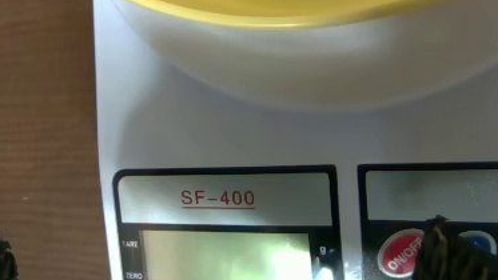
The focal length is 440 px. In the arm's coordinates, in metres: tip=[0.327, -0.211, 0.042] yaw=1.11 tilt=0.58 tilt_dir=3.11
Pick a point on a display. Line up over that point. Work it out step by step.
Display: at (259, 262)
Spot straight below the gripper: (240, 228)
Offset right in the picture ≈ 0.005 m
Offset up in the picture ≈ -0.010 m
Picture right, in the arm's axes = (cos(yaw), sin(yaw)) = (cos(1.11), sin(1.11)) = (0.445, 0.896)
Picture up, in the arm's axes = (-sin(yaw), cos(yaw)) = (-0.896, 0.445)
Move = offset right × picture right + offset up × picture up = 0.005 × (0.445, 0.896) + (-0.010) × (-0.896, 0.445) = (0.011, 0.000) m
Target = tip + move = (0.327, -0.211) + (0.011, 0.000) = (0.338, -0.211) m
Distance to move = √(0.011² + 0.000²) = 0.011 m
Lined up before the move (within 0.02 m)? 0.011 < 0.02, so yes
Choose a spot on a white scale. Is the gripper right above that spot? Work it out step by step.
White scale: at (269, 203)
Spot straight below the gripper: (240, 228)
Offset right in the picture ≈ 0.008 m
Offset up in the picture ≈ 0.008 m
Picture right, in the arm's axes = (cos(yaw), sin(yaw)) = (cos(1.11), sin(1.11)) = (0.445, 0.896)
Picture up, in the arm's axes = (-sin(yaw), cos(yaw)) = (-0.896, 0.445)
Move = offset right × picture right + offset up × picture up = 0.008 × (0.445, 0.896) + 0.008 × (-0.896, 0.445) = (-0.004, 0.011) m
Target = tip + move = (0.327, -0.211) + (-0.004, 0.011) = (0.323, -0.200) m
Distance to move = √((-0.004)² + 0.011²) = 0.012 m
Lined up (within 0.02 m)? 0.012 < 0.02, so yes
